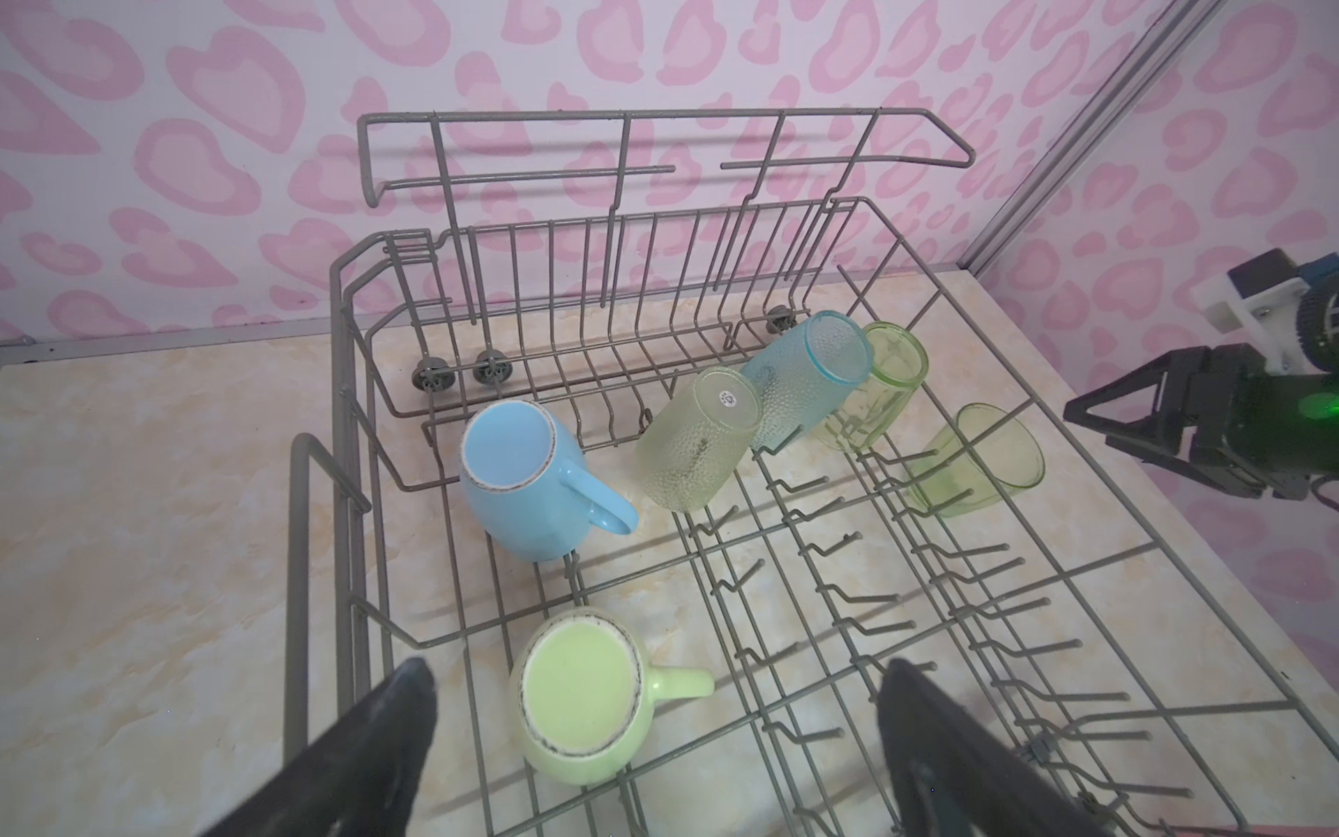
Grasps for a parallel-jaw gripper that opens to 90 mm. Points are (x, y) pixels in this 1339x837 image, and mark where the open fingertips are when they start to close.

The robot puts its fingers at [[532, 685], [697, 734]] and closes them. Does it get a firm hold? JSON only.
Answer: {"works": false, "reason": "finger_hits_object"}

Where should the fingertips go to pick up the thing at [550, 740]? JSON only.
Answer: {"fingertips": [[585, 822], [640, 618]]}

